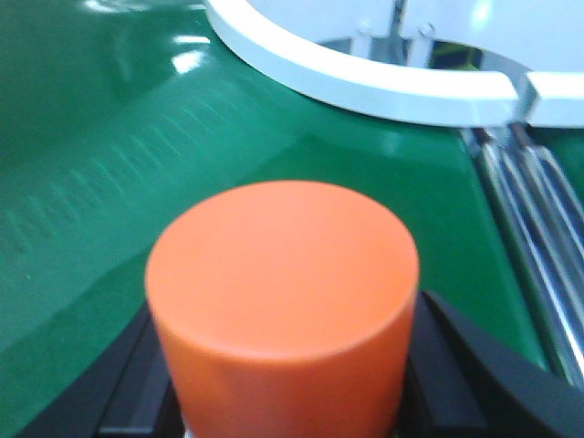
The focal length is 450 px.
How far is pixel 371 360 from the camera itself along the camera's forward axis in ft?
0.231

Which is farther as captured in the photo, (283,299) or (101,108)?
(101,108)

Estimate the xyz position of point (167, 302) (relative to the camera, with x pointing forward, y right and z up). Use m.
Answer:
(0.072, -0.020, -0.016)

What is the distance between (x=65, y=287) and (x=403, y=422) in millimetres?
284

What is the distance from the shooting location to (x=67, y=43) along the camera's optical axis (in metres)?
0.527

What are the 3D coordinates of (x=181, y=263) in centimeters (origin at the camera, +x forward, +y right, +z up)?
(7.9, -1.9, -1.0)

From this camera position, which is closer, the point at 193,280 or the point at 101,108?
the point at 193,280

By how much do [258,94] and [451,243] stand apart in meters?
0.243

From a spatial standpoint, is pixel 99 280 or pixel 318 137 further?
pixel 318 137

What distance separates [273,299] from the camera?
0.071m

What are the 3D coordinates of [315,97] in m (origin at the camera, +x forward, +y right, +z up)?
(0.437, 0.024, 0.103)

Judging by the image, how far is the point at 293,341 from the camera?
0.066 meters

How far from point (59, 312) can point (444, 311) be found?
0.911 feet

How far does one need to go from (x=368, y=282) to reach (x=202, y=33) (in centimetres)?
54.0

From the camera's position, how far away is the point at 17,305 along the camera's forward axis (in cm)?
30.2

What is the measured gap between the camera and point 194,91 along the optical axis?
1.540ft

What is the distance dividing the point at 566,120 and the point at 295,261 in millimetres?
415

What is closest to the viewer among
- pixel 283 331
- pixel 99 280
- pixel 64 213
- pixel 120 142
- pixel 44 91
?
pixel 283 331

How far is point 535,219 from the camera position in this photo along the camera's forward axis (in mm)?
368

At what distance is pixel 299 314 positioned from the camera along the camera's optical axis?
0.070 m

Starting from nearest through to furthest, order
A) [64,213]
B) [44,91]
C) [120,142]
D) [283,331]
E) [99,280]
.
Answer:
[283,331]
[99,280]
[64,213]
[120,142]
[44,91]

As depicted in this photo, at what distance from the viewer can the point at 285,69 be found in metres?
0.445

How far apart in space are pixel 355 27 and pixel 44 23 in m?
0.469
